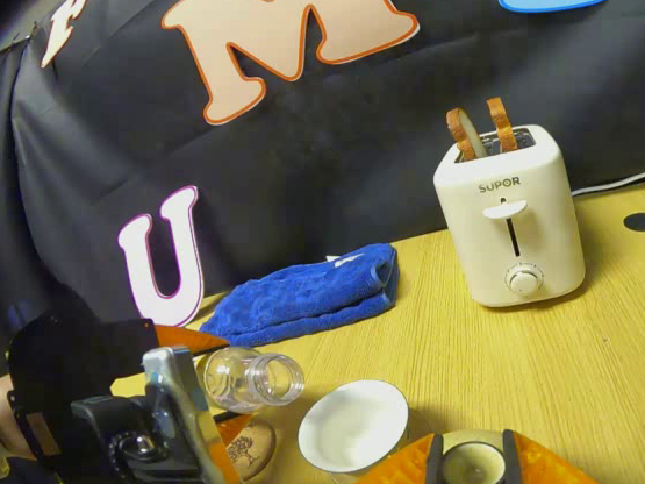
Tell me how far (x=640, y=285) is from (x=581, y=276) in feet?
0.21

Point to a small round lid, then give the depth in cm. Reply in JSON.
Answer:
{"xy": [472, 465], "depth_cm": 11.0}

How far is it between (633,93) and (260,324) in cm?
66.7

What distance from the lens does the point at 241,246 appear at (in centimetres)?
77.0

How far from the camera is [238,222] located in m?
0.74

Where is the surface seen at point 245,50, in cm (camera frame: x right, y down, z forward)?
(-16.7, -35.6, 54.7)

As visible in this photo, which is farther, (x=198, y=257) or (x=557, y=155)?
(x=198, y=257)

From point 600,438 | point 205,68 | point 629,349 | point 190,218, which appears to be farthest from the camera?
point 190,218

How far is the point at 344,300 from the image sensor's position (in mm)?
467

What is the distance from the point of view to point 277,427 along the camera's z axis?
0.34m

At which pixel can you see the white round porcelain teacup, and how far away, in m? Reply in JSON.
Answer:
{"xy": [352, 426], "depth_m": 0.229}

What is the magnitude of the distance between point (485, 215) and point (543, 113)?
0.30 metres

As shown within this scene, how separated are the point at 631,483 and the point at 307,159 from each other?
25.31 inches

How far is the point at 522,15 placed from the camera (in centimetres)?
39.1

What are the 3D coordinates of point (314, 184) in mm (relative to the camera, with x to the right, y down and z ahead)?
(-19, -113, 655)

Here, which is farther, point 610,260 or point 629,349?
point 610,260

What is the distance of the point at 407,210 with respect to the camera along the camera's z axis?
2.018 ft

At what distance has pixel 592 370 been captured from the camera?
209 mm

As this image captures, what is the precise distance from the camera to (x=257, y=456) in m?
0.30
